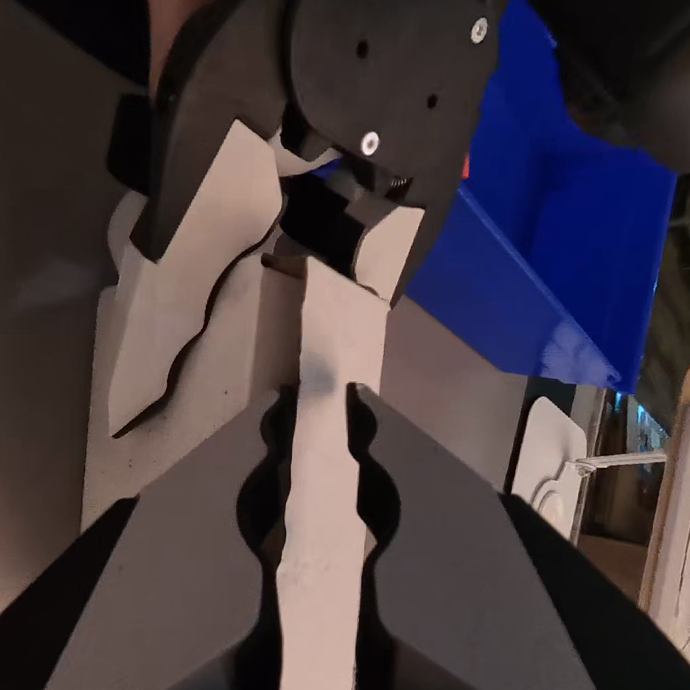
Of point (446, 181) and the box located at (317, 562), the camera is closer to the box located at (317, 562).
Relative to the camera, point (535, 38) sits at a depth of sixteen inches.
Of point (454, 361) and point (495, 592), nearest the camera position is point (495, 592).
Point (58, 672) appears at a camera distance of two inches.
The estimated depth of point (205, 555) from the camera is three inches.
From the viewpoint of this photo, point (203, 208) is six inches away.
